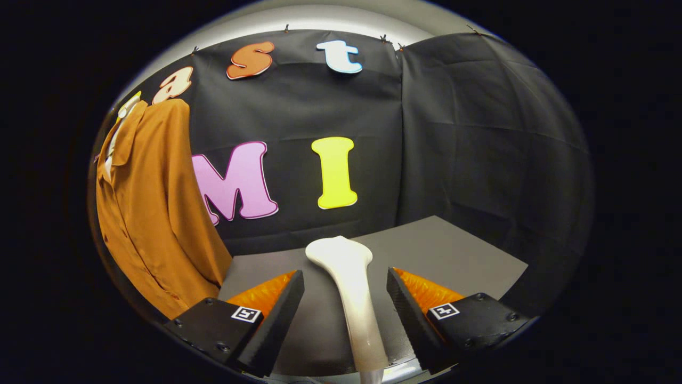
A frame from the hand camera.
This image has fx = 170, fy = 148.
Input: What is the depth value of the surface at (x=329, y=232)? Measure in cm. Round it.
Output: 79 cm
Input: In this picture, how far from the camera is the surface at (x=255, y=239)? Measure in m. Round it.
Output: 0.67 m
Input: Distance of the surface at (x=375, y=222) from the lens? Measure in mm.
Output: 866 mm
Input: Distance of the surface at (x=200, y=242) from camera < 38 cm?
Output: Yes
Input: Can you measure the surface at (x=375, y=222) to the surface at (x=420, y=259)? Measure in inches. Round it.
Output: 23 in
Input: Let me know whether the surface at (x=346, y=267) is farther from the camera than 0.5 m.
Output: No
